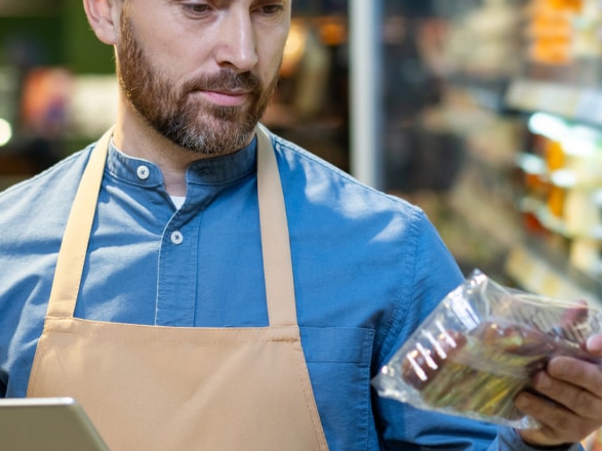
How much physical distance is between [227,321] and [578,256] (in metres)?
1.69

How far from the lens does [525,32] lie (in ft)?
13.1

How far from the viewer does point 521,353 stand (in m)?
1.24

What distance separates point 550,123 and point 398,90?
117cm

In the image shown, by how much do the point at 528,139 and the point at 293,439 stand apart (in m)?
2.33

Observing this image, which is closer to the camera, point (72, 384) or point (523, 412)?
point (523, 412)

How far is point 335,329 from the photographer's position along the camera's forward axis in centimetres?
154

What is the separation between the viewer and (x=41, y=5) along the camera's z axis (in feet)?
38.3

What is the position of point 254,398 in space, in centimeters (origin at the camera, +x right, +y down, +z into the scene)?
(-5, 17, 151)

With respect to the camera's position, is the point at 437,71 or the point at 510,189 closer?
the point at 510,189

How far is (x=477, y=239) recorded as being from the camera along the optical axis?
4031 millimetres

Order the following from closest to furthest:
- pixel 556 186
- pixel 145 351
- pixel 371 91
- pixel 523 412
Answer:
pixel 523 412
pixel 145 351
pixel 556 186
pixel 371 91

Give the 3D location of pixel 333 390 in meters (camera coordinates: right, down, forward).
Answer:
(0.03, 0.17, 1.53)

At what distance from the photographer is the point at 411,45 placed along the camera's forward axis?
15.5 ft

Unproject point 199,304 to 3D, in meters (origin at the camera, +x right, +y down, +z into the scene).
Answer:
(-0.11, 0.08, 1.56)

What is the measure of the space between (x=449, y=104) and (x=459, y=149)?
0.17 m

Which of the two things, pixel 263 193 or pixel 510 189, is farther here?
pixel 510 189

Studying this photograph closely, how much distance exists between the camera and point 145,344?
1521 millimetres

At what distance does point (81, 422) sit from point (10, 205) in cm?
53

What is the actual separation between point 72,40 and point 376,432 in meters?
6.79

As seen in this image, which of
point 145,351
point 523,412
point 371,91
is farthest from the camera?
point 371,91

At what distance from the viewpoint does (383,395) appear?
149 cm

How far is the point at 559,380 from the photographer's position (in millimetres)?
1250
